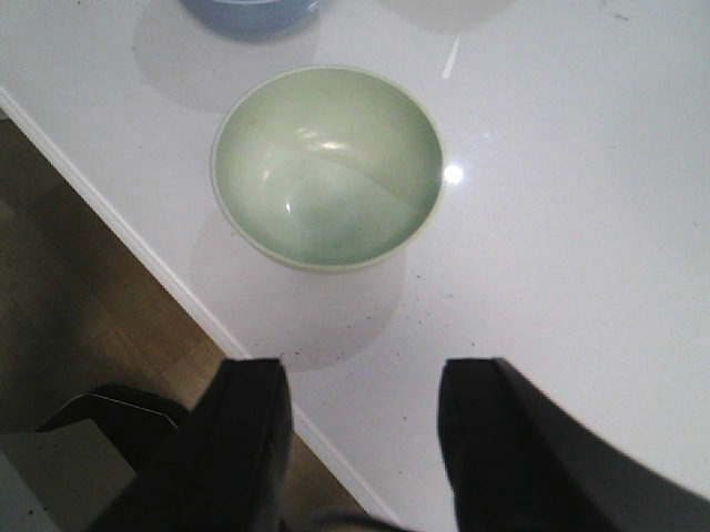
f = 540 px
Which one is more in the foreground, the surface at 287,167 or the surface at 57,395?
=> surface at 287,167
Would you say the surface at 120,151 is behind the surface at 158,350, depth-wise, from the camera's view? Write 1 for yes and 0 for no.
=> 0
Where along the depth axis is the surface at 596,82, counting from the camera in m?
=> 0.418
Is the surface at 679,210 more in the foreground than the surface at 561,17? Write 1 for yes and 0 for no.
=> 1
